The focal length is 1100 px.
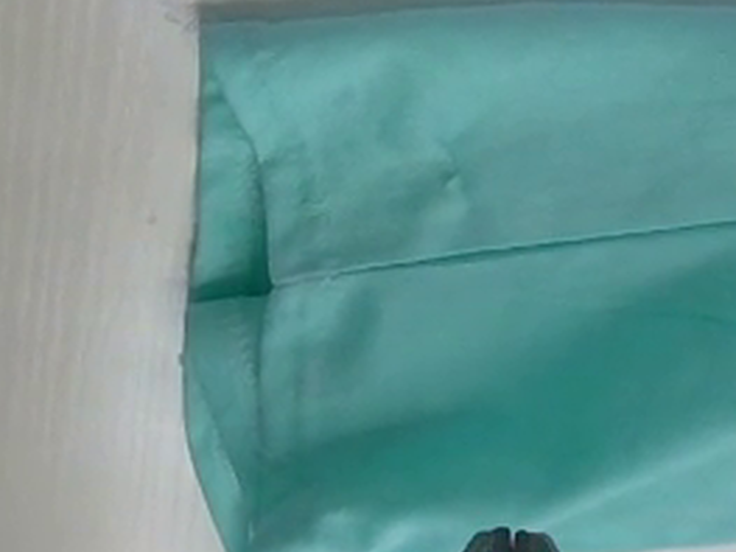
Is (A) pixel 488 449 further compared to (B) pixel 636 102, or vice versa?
(A) pixel 488 449

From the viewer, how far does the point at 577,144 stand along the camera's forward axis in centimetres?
26.7

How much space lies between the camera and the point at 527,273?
11.05 inches

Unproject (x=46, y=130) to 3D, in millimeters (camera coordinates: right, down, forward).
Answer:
(-74, -32, 271)

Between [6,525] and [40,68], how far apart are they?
161 millimetres

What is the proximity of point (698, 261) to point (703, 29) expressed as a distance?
0.189ft

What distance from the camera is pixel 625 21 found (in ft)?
0.838

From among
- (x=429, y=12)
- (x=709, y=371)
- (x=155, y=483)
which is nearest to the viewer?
(x=429, y=12)

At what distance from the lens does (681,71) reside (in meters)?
0.259

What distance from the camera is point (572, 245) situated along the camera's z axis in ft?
0.910

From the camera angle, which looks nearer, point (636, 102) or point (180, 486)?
point (636, 102)

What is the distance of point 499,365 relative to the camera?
0.291 metres

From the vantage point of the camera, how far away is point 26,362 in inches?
12.36

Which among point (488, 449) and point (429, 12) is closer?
point (429, 12)

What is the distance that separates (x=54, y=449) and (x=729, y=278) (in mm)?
202

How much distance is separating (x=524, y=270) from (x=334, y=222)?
0.049 metres

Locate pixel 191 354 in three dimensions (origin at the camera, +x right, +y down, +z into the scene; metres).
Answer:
(-0.047, 0.022, 0.300)

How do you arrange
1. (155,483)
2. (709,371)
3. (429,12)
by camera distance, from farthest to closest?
(155,483)
(709,371)
(429,12)

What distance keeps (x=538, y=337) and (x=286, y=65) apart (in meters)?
0.094

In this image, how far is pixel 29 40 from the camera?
0.258 m

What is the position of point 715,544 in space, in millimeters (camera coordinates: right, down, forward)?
(127, 99, 382)

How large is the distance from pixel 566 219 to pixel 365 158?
52mm

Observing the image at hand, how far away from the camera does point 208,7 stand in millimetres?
255
